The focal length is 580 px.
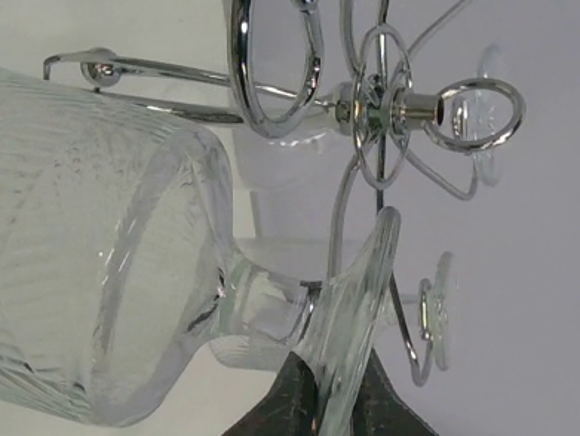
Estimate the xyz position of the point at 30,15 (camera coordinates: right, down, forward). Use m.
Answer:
(-0.184, -0.143, 0.449)

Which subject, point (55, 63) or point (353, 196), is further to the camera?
point (353, 196)

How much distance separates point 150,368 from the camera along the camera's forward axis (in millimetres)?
114

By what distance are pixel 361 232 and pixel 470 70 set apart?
229 millimetres

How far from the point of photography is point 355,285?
114mm

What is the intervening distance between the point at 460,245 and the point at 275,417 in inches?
22.92

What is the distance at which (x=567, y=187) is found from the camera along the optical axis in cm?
55.5

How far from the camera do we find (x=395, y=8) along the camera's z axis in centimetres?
57.8

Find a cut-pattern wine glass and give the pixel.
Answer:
[55,272]

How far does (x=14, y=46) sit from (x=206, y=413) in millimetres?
438

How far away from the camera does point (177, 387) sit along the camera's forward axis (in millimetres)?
634

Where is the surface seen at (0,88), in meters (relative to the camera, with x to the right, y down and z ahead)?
(-0.056, -0.025, 0.123)

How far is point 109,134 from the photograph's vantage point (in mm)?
113

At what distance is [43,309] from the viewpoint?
0.339 feet

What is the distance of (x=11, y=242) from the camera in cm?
10.5

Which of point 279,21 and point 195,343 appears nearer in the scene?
point 195,343

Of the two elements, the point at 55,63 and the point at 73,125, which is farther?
the point at 55,63

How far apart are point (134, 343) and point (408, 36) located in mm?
535
